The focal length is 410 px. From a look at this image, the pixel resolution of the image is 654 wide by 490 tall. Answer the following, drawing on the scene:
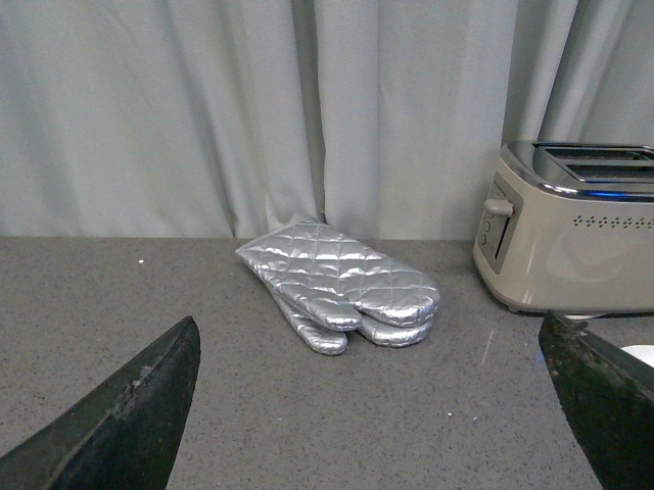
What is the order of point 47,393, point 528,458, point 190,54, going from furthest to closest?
point 190,54
point 47,393
point 528,458

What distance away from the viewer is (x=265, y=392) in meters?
0.422

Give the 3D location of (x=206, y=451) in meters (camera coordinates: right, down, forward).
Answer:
(-0.108, 0.181, 0.365)

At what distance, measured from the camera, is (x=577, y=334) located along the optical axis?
86mm

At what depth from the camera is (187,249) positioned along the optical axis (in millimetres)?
648

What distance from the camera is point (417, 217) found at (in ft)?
2.201

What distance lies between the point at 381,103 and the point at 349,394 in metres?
0.388

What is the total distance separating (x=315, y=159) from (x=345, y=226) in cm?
11.7

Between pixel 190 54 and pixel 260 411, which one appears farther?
pixel 190 54

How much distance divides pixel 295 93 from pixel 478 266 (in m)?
0.351

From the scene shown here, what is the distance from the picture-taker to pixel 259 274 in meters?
0.548

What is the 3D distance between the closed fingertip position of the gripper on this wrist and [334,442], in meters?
0.317

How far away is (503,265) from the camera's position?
1.683 ft

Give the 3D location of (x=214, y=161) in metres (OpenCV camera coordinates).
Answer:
(-0.170, -0.135, 0.615)

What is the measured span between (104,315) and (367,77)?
1.486 feet

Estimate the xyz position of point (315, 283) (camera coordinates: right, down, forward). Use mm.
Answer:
(-15, 42, 526)

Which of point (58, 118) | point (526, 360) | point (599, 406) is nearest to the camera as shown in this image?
point (599, 406)

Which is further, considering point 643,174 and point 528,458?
point 643,174

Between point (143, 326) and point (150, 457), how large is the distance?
466 millimetres

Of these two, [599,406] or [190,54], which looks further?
[190,54]

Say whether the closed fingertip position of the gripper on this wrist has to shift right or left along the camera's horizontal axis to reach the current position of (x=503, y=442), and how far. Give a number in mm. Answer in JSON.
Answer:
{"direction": "right", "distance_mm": 155}

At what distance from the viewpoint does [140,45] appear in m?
0.511

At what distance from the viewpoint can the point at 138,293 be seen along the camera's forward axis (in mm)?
551

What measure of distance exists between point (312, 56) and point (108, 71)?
10.59 inches

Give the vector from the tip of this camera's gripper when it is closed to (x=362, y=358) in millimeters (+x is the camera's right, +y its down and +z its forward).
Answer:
(30, 105, 364)

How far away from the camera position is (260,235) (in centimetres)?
69.0

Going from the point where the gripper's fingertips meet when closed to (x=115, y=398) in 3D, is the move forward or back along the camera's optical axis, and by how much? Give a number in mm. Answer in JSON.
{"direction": "back", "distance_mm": 32}
